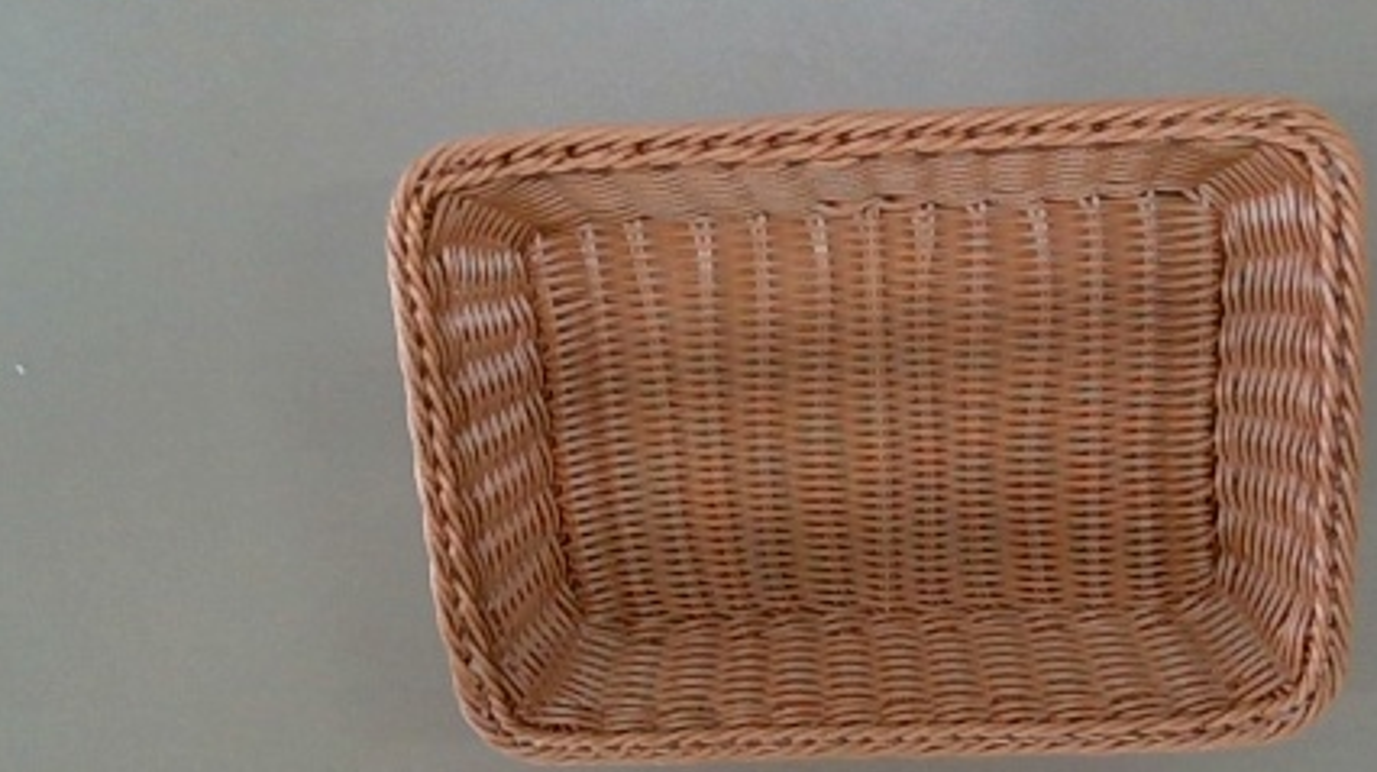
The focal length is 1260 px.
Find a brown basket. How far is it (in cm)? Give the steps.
Pixel: (880, 140)
Opposite edges: (416, 456), (1359, 417)
Apparent span = √((1359 − 416)² + (456 − 417)²) = 944 px
Actual span ≈ 34.0 cm
Depth = focal length × actual span ÷ apparent span = 1260 × 34.0 ÷ 944 = 45.4 cm
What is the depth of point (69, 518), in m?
0.54
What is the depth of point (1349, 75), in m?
0.48
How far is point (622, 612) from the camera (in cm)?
53.4
